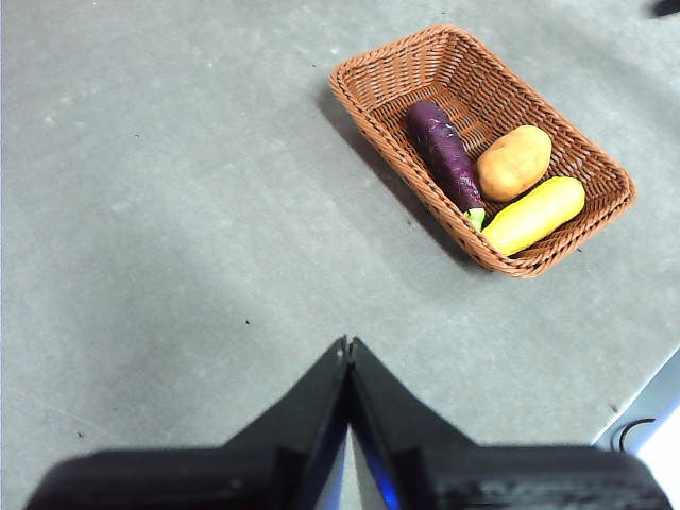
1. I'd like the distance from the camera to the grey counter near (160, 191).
48 cm.
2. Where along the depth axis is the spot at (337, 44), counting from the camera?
63 cm.
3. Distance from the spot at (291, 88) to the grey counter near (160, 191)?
20 cm.
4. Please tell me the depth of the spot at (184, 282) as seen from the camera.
43 cm.
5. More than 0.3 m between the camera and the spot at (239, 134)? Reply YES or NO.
YES.
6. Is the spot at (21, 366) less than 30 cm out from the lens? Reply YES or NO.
NO.
